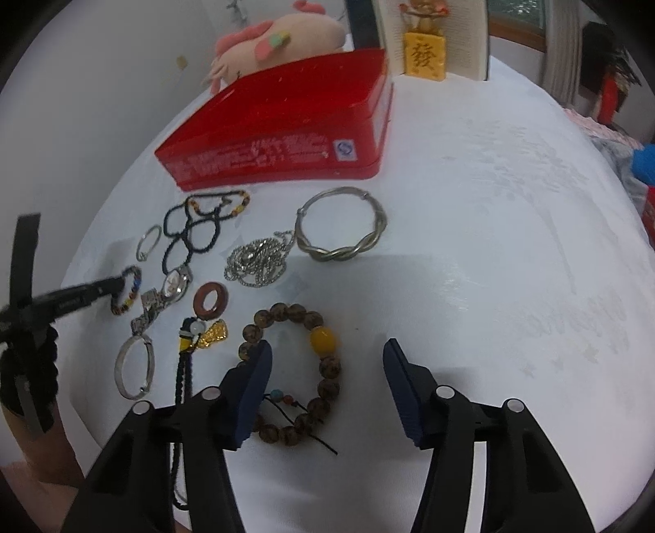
- Report the depth value at the spot at pixel (488, 141). Roughly is fine.
- 7 inches
- Range to the spot at pixel (338, 318)? Roughly is fine.
- 6 inches
- between the spot at pixel (328, 188) and the spot at pixel (291, 368) which is further from camera
- the spot at pixel (328, 188)
- The spot at pixel (152, 226) is how far from the camera? Roughly is fine.
- 10 inches
- Depth estimate for the spot at pixel (191, 305), please. Roughly is fine.
- 7 inches
- How far back from the lens is the spot at pixel (305, 356)? Roughly is fine.
- 5 inches
